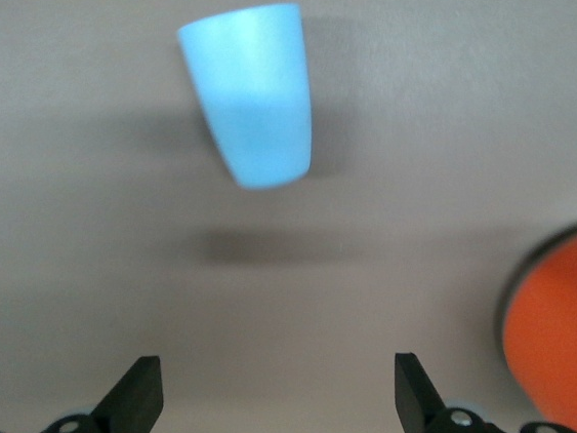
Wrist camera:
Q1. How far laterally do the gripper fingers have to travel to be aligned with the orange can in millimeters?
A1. Right: 187 mm

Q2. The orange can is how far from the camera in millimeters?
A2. 264 mm

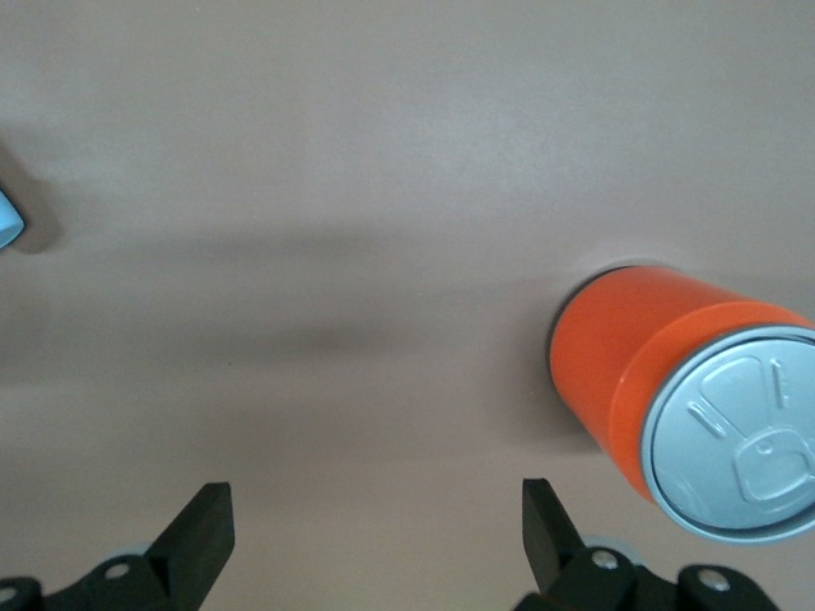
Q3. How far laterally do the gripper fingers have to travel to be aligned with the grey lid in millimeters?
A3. Right: 231 mm

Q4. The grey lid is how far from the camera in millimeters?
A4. 335 mm

